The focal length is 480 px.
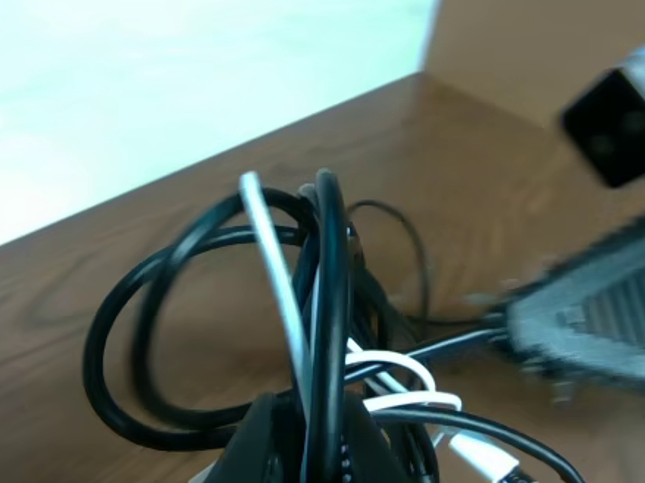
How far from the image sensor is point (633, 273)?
14.3 centimetres

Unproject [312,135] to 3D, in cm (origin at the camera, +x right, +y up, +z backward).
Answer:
(-1.6, 15.4, -70.2)

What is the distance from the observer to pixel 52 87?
0.421 metres

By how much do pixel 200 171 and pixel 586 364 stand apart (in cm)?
53.1

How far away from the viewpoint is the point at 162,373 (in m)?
0.381

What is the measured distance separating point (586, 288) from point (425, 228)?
436 millimetres

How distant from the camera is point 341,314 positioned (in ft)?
0.276

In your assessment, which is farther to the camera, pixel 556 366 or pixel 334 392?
pixel 556 366

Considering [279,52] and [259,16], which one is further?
[279,52]

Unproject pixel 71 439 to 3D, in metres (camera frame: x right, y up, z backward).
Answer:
(-0.179, -0.141, -0.330)

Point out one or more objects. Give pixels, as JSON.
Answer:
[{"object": "white cord", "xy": [275, 273]}]

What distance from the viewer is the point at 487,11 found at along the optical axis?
811 millimetres

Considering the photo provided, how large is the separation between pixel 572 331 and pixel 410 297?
34.9cm

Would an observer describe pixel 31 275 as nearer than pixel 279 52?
Yes

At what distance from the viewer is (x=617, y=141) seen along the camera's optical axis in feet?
0.604

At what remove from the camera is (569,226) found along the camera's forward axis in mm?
622

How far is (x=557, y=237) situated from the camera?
23.67 inches

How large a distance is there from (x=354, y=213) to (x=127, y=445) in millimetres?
352
